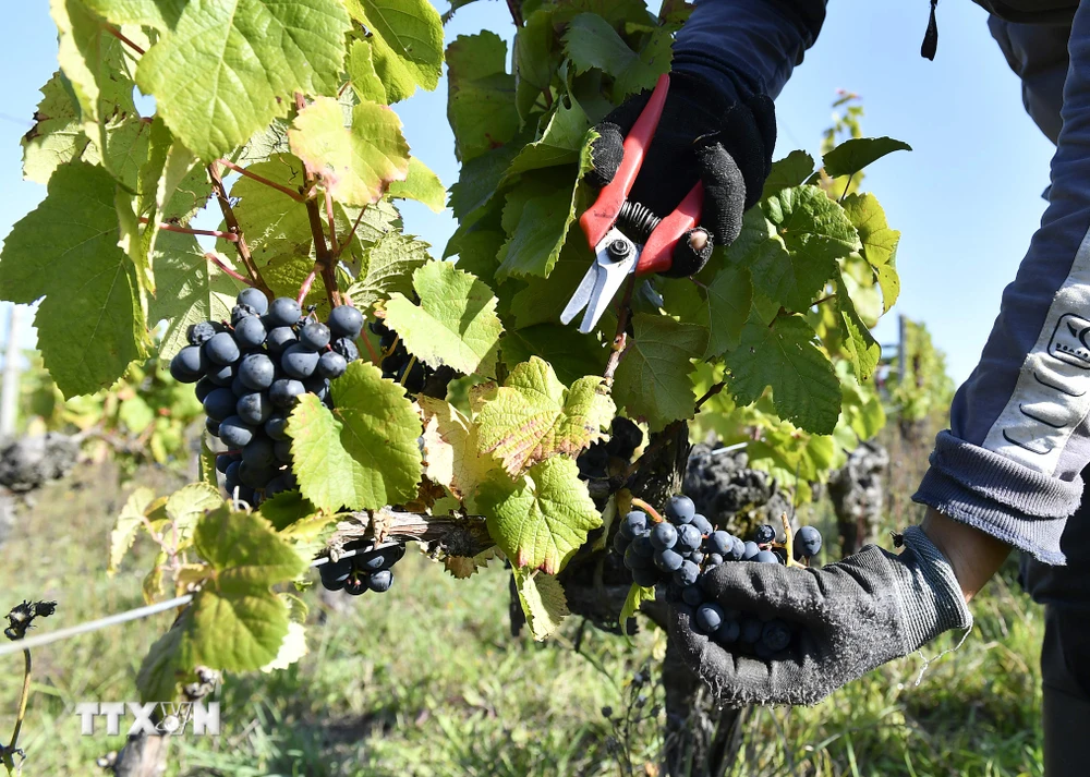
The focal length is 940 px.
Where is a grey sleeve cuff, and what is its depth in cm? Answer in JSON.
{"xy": [1000, 496], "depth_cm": 61.5}
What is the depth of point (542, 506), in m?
0.62
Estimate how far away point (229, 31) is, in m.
0.50
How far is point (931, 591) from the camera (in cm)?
63.8
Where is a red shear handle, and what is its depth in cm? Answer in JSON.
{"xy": [627, 169], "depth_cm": 67.5}
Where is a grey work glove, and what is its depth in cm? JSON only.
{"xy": [827, 620], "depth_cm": 62.3}
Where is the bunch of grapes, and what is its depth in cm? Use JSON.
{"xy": [264, 383], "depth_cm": 54.0}
